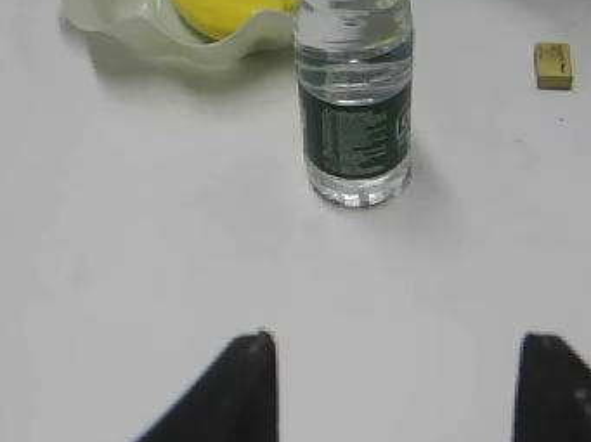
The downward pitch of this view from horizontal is 50 degrees.
